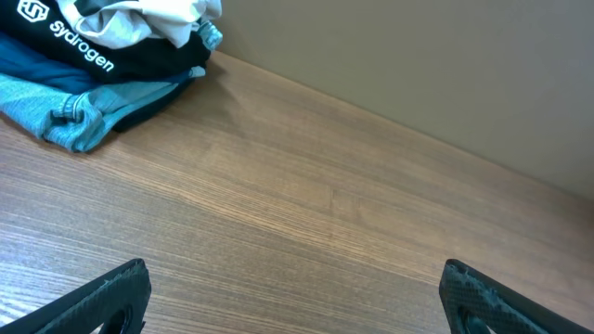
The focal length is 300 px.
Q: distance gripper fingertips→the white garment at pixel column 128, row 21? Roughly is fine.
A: About 304 mm
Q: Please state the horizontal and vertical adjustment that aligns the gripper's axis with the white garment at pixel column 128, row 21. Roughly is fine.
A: Left by 162 mm, then up by 72 mm
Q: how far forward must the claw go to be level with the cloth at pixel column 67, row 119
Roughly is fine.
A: About 201 mm
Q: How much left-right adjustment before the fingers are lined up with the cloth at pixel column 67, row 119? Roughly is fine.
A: Left by 217 mm
